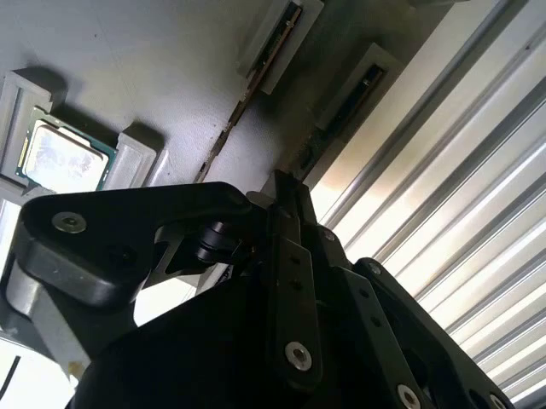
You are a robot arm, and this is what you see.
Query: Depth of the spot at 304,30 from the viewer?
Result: Around 0.119 meters.
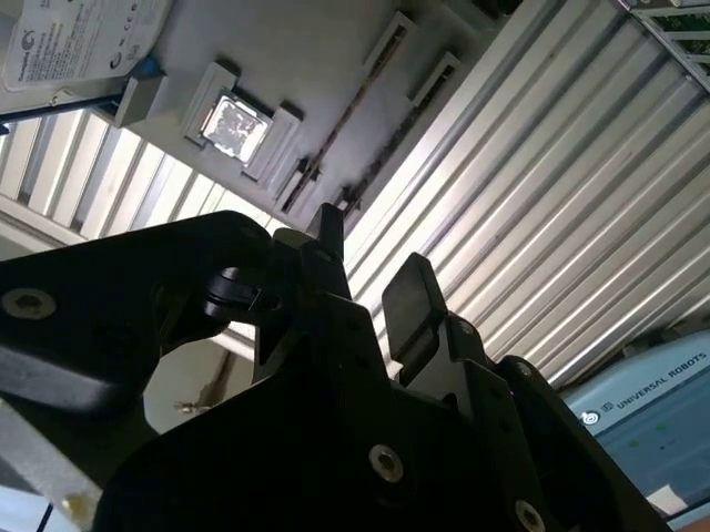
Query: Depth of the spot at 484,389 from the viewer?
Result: Around 0.090 meters.
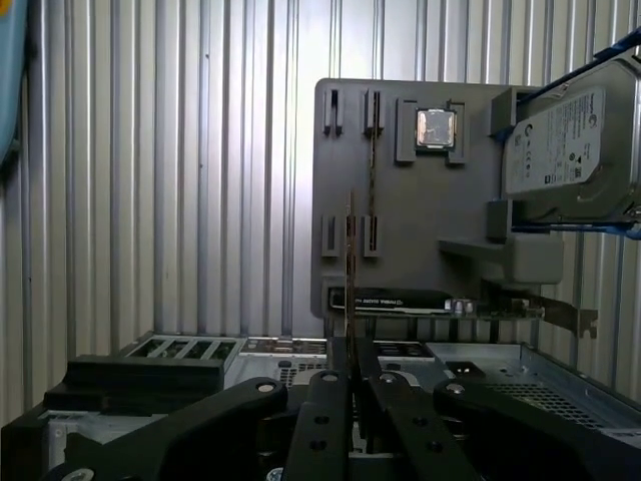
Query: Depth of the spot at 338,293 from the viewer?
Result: Around 0.295 meters.
